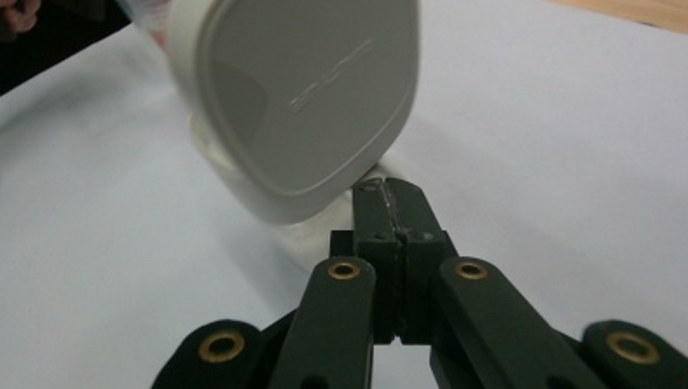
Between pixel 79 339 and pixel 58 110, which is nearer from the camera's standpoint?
pixel 79 339

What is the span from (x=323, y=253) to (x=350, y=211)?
33 millimetres

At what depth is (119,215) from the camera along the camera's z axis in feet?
1.01

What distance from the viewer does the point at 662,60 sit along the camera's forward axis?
0.840 ft

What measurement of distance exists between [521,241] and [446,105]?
12.3 cm

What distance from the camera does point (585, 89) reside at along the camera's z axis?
0.26 metres

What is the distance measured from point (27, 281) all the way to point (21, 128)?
230mm

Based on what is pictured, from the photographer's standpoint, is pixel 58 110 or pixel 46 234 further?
pixel 58 110

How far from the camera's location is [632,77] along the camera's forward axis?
254 mm

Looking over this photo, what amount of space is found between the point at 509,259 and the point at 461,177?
0.06 m

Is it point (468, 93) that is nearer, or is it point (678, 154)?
point (678, 154)

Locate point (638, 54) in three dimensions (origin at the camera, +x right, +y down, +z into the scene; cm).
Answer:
(21.2, -10.1, 26.5)

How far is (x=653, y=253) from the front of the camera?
18.5 cm

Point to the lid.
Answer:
[299, 88]

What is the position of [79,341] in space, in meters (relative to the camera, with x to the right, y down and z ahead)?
(-0.170, 0.095, 0.248)

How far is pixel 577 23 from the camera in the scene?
11.88 inches

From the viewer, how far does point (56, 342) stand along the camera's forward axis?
25.2cm

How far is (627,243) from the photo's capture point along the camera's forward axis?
19.2cm
